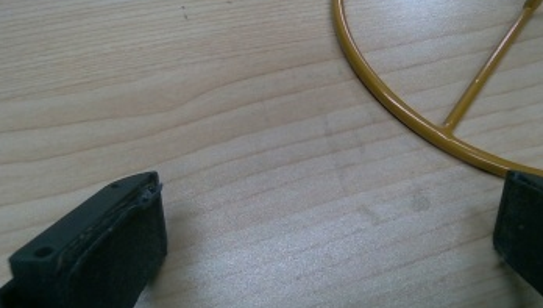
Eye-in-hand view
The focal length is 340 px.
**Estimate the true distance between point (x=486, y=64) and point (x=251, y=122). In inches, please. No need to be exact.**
Best guess: 4 in.

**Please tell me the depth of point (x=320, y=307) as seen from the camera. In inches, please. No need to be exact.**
Around 4 in.

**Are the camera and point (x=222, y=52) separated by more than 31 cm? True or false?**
false

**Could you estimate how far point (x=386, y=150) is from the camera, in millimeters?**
Its depth is about 116 mm.

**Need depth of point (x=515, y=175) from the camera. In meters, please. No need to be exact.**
It's roughly 0.08 m from the lens.

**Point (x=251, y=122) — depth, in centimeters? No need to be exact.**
It's 12 cm away.

